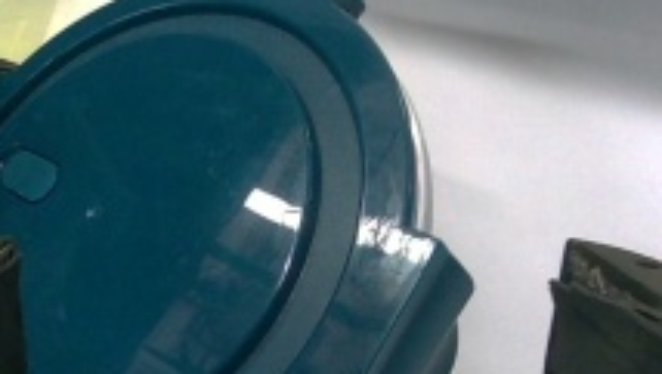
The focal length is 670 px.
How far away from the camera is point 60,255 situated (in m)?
0.15

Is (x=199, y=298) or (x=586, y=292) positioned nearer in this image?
(x=586, y=292)

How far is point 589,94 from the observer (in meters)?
0.21

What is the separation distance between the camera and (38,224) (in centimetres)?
15.8

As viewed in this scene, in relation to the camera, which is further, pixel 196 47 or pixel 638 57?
pixel 638 57

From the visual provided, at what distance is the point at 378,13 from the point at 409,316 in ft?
0.51

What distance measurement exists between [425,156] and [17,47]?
0.864 feet

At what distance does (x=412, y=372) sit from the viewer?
12.3cm

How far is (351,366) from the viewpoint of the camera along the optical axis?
11.6cm

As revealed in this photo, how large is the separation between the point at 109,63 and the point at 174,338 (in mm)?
85

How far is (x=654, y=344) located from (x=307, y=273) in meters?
0.06

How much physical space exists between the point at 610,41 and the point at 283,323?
144mm

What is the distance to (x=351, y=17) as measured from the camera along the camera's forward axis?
6.24 inches

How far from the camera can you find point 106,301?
5.47 inches

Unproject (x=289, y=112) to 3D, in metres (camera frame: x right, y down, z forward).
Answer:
(-0.010, -0.016, 0.148)

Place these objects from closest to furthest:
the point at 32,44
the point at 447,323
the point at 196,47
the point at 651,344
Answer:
the point at 651,344 → the point at 447,323 → the point at 196,47 → the point at 32,44

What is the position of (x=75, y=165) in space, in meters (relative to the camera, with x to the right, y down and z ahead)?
(-0.064, -0.006, 0.163)

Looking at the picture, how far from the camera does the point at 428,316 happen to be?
0.402 feet

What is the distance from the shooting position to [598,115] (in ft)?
0.67

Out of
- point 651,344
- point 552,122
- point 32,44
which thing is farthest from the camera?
point 32,44

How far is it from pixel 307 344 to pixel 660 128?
127mm

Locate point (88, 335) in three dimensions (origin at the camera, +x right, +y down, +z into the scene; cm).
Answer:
(-5.2, 3.2, 13.6)
